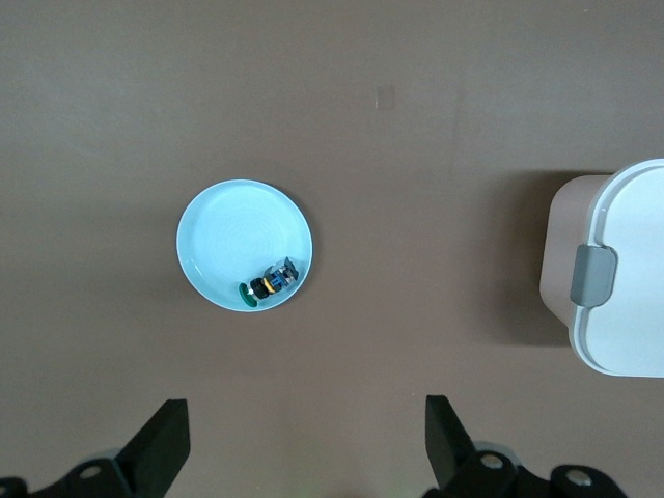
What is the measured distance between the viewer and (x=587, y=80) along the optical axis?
0.50 m

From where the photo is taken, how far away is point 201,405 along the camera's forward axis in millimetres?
624

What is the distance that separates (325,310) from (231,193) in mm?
210

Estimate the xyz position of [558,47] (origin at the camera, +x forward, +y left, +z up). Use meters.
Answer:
(0.496, -0.278, 0.257)

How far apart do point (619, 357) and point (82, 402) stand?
0.74 m

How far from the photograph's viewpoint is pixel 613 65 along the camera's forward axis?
499 mm

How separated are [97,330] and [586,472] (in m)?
0.65

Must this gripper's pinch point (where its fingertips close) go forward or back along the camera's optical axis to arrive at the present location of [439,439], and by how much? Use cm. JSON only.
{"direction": "back", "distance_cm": 3.6}

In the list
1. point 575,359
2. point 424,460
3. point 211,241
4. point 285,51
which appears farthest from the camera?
point 424,460

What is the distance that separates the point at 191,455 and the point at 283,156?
19.66 inches

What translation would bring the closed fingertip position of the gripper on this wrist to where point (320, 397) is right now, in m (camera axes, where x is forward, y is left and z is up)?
(0.453, 0.013, -0.160)

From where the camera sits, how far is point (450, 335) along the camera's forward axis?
1.937ft

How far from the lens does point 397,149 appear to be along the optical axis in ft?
1.73

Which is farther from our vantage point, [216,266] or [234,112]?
[216,266]

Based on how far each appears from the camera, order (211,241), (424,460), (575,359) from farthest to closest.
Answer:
(424,460), (575,359), (211,241)

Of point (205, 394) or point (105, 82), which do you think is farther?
point (205, 394)

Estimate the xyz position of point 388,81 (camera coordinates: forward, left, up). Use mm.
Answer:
(508, -67, 218)

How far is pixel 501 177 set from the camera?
53.5cm

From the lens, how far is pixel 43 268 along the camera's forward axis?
0.57m

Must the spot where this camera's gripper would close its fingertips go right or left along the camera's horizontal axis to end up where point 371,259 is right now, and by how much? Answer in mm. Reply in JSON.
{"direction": "right", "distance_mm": 62}

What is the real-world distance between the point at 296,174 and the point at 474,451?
18.24 inches

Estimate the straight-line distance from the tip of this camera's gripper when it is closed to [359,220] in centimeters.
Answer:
40.4

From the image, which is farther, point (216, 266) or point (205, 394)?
point (205, 394)

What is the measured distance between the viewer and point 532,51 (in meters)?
0.50

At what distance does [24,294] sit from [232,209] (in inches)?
13.35

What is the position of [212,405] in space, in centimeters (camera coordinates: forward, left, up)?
(62.3, 19.2, -23.6)

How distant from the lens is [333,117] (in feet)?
1.70
